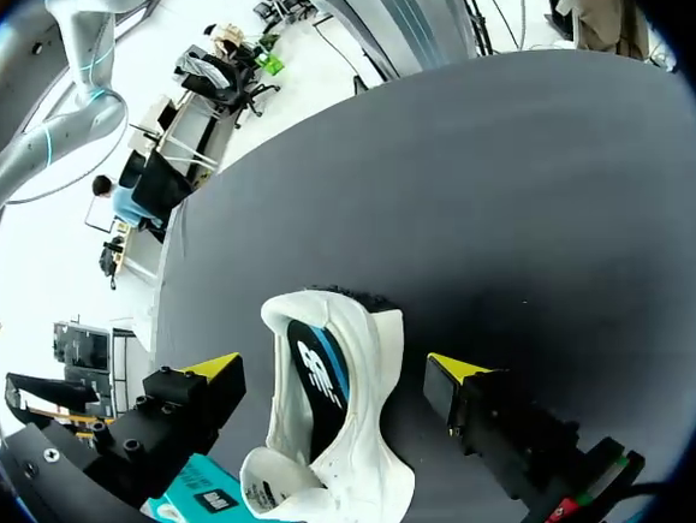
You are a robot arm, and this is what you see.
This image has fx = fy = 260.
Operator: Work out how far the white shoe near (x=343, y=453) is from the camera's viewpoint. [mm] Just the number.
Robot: 132
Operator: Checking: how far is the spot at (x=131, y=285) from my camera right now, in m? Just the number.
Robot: 1.979
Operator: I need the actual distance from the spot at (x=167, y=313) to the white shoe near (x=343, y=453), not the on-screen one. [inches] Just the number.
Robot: 24.9
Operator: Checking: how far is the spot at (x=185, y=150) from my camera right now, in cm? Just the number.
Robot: 243.8
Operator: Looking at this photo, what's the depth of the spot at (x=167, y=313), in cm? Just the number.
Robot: 54.6
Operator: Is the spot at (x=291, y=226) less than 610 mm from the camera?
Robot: yes
